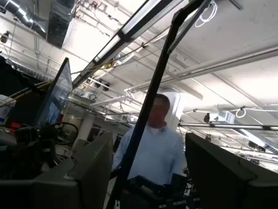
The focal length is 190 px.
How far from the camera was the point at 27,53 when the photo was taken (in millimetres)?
3075

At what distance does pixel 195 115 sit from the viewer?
130.17 inches

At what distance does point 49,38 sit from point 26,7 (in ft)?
1.378

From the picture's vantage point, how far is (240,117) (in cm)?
279.6

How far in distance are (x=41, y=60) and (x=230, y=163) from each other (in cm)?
355.1

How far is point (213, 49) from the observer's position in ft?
6.735

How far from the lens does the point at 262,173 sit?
6.4 cm

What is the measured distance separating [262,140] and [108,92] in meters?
2.640

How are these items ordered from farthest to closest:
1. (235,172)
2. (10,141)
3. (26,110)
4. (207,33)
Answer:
1. (207,33)
2. (26,110)
3. (10,141)
4. (235,172)

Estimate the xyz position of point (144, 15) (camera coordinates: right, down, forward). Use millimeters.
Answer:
(34, -587, 1275)

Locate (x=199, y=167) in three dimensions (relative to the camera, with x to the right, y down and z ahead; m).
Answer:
(0.026, 0.028, 0.086)

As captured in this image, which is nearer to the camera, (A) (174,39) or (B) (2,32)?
(A) (174,39)

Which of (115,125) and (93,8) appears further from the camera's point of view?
(115,125)

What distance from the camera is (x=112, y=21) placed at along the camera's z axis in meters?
2.115

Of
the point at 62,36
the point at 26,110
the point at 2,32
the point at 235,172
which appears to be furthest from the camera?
the point at 2,32

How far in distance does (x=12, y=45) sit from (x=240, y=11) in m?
3.203

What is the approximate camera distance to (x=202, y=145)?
0.088 m

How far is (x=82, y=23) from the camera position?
228.1cm

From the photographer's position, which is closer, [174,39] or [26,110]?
[174,39]

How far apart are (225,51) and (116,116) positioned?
202.2 cm

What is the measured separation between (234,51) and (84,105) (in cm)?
232.4

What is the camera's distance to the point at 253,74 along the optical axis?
2176 millimetres

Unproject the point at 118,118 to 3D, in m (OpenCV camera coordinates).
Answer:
(-0.370, 0.245, 3.374)
